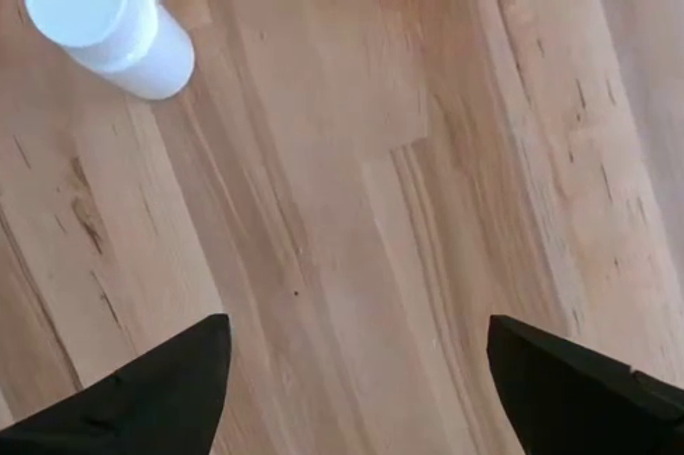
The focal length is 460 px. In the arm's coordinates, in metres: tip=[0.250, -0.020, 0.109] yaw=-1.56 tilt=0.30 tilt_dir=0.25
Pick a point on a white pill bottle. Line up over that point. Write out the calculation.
White pill bottle: pixel (122, 37)
Going straight down, the gripper lands at: (361, 274)
Offset right in the image ≈ -0.086 m
Offset up in the image ≈ 0.092 m
Image right, in the arm's axes = (cos(yaw), sin(yaw)) = (cos(-1.56), sin(-1.56)) = (0.011, -1.000)
Image up, in the arm's axes = (-sin(yaw), cos(yaw)) = (1.000, 0.011)
Move = offset right * image right + offset up * image up = -0.086 * (0.011, -1.000) + 0.092 * (1.000, 0.011) = (0.091, 0.087) m
New position = tip + move = (0.250, -0.020) + (0.091, 0.087) = (0.341, 0.067) m
Distance to move = sqrt(0.091^2 + 0.087^2) = 0.126 m
Lined up before the move (within 0.02 m)? 0.126 >= 0.02, so no
